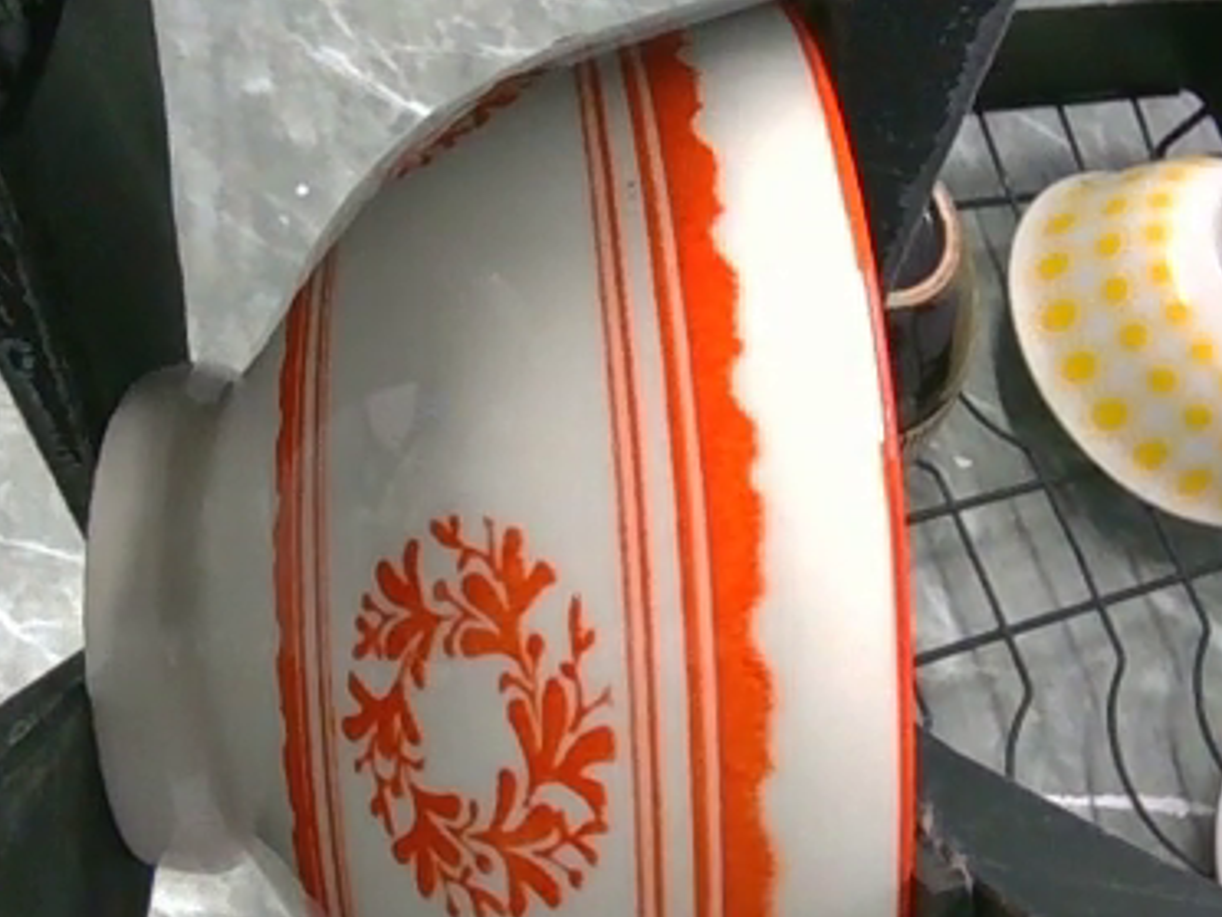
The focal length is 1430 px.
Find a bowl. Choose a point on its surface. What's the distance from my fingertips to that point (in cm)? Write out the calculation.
Where the fingertips would meet: at (473, 669), depth ≈ 14.9 cm
Bowl: at (1194, 267), depth ≈ 39.2 cm
Ahead = object depth − fingertip depth = 39.2 − 14.9 = 24.3 cm
Right of the fingertips ≈ 18.9 cm
Down from the fingertips ≈ -8.0 cm
Distance = √(ahead² + right² + down²) = √(24.3² + 18.9² + (-8.0)²) = 31.8 cm
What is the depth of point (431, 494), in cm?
9.6
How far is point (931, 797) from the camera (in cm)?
9.7
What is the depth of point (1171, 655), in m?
0.431
